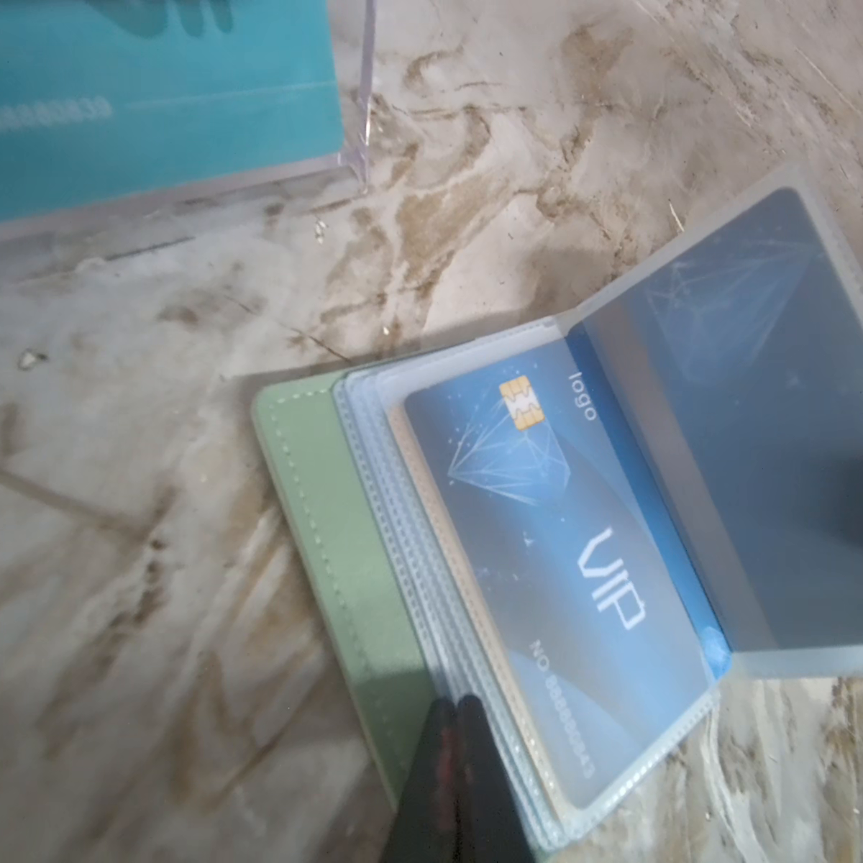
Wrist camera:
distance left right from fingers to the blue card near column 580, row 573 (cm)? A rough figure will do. Something like 3 cm to the right.
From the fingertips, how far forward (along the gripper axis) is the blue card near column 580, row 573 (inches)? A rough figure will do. 1 in more.
